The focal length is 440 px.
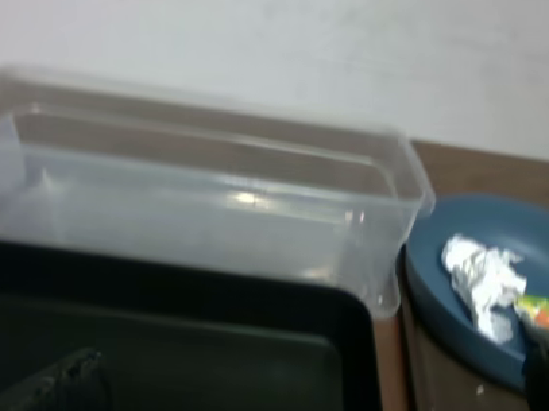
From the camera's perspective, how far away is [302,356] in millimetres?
284

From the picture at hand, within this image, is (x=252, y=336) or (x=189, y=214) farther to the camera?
(x=252, y=336)

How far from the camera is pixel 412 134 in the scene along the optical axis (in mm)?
607

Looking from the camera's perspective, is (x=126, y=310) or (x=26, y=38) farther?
(x=26, y=38)

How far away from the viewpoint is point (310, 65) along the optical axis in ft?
1.854

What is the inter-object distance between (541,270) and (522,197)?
0.170 metres

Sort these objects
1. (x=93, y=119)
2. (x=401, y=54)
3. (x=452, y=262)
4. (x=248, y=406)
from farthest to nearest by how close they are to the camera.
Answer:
(x=401, y=54)
(x=93, y=119)
(x=452, y=262)
(x=248, y=406)

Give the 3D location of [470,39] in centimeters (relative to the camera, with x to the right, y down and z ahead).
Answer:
(24.7, -21.0, 53.5)

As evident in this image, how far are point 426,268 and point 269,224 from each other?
0.161 metres

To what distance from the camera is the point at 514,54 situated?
1.770 ft

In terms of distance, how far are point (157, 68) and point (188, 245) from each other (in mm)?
365

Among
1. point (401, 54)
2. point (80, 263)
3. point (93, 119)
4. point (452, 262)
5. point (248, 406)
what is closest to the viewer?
point (248, 406)

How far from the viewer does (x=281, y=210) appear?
263mm

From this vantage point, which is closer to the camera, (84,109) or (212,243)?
(212,243)

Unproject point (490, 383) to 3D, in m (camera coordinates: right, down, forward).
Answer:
(0.145, 0.120, 0.279)

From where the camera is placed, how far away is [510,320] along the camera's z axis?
1.036ft

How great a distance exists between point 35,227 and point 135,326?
89 millimetres

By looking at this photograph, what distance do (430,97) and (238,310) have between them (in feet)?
1.400

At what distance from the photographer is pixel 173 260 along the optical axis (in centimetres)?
30.3

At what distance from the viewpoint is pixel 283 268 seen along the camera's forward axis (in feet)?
0.981

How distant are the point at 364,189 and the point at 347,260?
0.372 ft

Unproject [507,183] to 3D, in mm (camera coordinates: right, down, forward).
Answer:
(300, -28, 538)

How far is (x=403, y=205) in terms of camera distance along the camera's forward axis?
25.4cm
